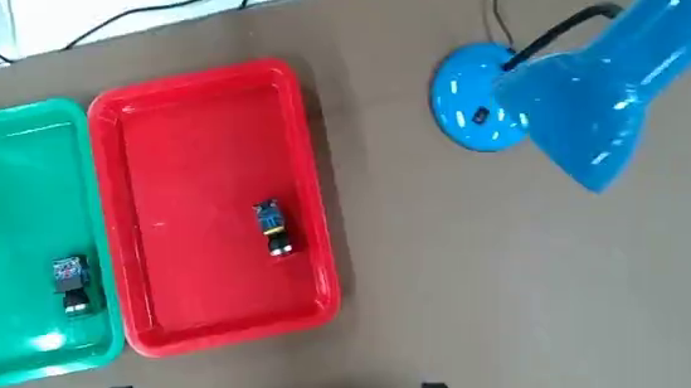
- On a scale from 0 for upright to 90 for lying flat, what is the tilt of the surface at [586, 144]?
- 84 degrees
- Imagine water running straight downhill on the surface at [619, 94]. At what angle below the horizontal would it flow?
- 28 degrees
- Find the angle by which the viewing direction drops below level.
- 83 degrees
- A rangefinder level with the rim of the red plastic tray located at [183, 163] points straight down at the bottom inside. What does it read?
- 30 mm
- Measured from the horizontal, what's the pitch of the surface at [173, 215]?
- 0 degrees
